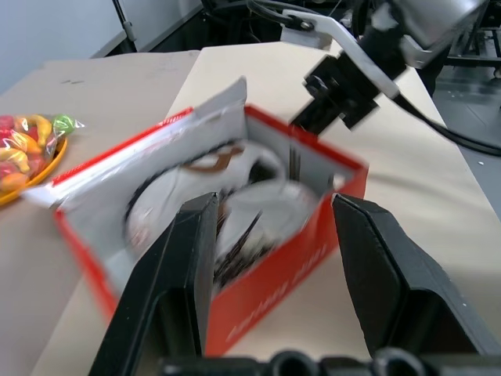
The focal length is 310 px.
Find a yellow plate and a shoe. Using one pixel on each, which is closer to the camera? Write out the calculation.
Yellow plate: pixel (11, 196), depth: about 36.3 cm
Shoe: pixel (240, 164), depth: about 28.1 cm
Compare the depths: 28.1 < 36.3
Closer: shoe
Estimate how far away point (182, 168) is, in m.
0.28
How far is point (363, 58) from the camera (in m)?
0.24
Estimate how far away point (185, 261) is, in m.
0.07
